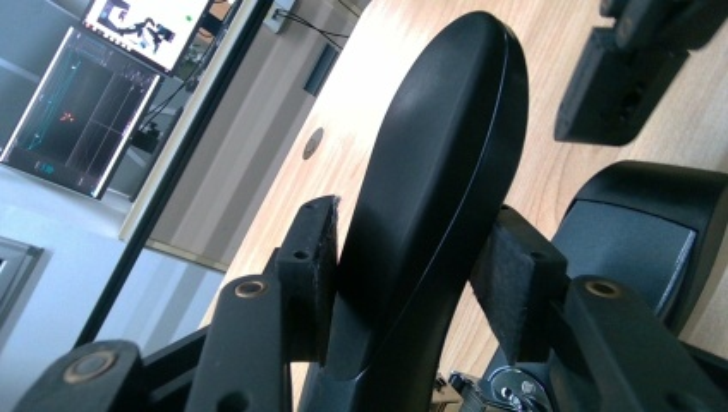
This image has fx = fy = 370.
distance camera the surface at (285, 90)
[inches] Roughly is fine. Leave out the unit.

61

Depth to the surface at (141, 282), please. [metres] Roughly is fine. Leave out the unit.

1.34

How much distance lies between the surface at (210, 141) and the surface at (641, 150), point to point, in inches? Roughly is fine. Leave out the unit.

58

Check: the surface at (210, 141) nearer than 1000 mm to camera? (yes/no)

No.

